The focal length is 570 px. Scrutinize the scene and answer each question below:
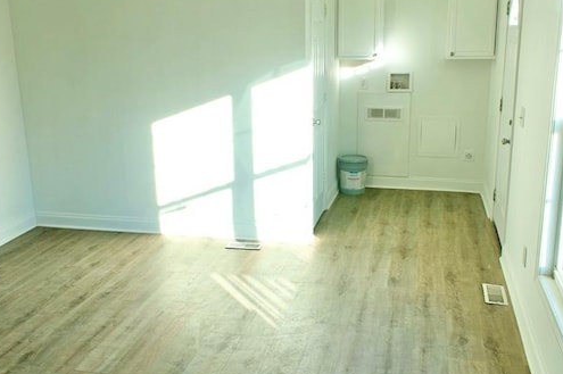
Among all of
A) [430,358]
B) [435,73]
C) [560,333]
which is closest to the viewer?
[560,333]

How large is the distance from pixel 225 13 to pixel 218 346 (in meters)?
2.60

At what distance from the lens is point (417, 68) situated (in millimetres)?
5918

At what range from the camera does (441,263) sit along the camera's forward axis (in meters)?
4.26

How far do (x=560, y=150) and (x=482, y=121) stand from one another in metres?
3.32

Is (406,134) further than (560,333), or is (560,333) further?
(406,134)

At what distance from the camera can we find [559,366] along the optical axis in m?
2.37

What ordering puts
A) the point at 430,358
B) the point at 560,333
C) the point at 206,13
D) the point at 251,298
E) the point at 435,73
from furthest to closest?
1. the point at 435,73
2. the point at 206,13
3. the point at 251,298
4. the point at 430,358
5. the point at 560,333

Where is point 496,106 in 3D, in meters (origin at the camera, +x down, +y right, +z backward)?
(-0.74, 1.98, -5.19)

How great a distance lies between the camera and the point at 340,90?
20.2 ft

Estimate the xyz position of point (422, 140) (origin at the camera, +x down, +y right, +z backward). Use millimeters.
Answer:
(-505, 1528, -6113)

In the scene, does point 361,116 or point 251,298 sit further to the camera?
point 361,116

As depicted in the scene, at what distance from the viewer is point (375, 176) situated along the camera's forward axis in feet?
20.8

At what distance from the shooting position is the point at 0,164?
4.77 meters

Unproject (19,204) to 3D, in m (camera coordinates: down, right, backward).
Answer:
(0.15, -2.30, -5.04)

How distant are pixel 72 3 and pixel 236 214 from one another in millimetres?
2199

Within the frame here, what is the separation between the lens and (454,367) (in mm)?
2937

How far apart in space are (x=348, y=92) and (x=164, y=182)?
7.71 feet

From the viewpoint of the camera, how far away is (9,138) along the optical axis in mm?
4871

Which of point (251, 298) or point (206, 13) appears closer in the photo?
point (251, 298)

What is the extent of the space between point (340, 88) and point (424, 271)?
267 centimetres

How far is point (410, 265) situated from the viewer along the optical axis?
4.22 m

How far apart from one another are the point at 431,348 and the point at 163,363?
1.46m
